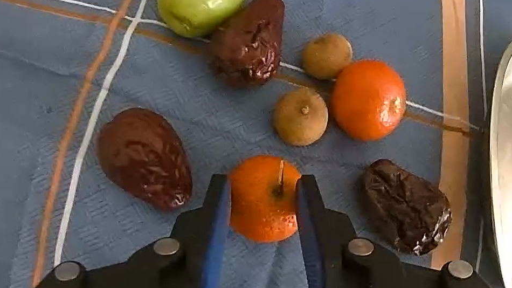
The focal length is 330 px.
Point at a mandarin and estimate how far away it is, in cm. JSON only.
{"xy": [264, 197], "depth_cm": 12.0}
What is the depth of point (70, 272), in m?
0.061
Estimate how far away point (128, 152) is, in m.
0.119
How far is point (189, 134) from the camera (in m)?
0.152
